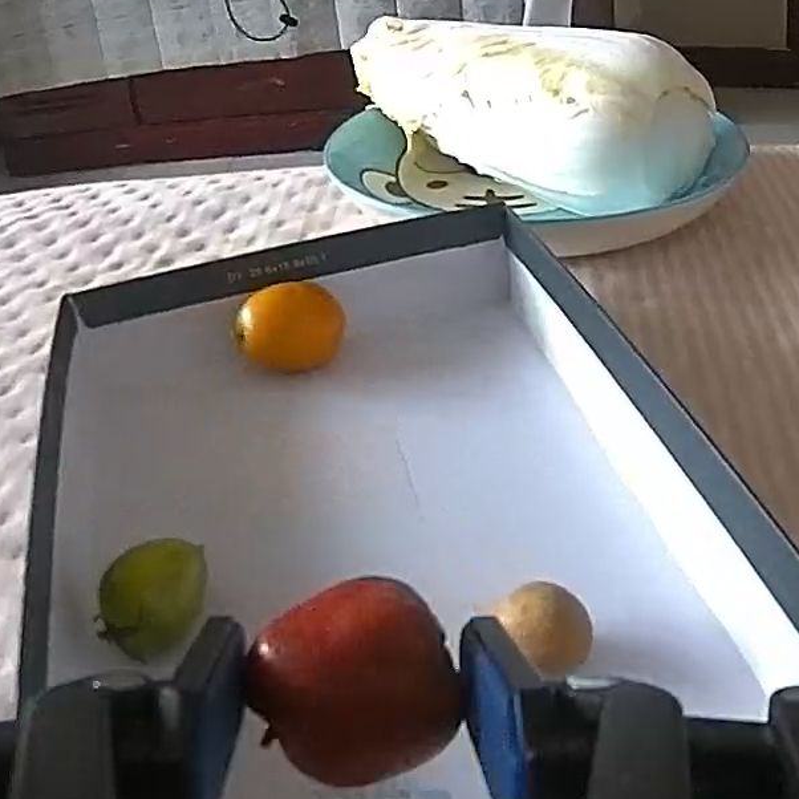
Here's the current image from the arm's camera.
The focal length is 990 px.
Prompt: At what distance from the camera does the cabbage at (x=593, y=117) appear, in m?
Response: Roughly 0.389 metres from the viewpoint.

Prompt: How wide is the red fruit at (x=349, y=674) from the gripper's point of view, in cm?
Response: Roughly 2.7 centimetres.

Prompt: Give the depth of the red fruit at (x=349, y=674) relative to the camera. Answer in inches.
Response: Roughly 5.1 inches.

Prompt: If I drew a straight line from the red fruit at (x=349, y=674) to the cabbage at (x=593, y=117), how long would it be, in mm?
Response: About 319 millimetres, straight-line.

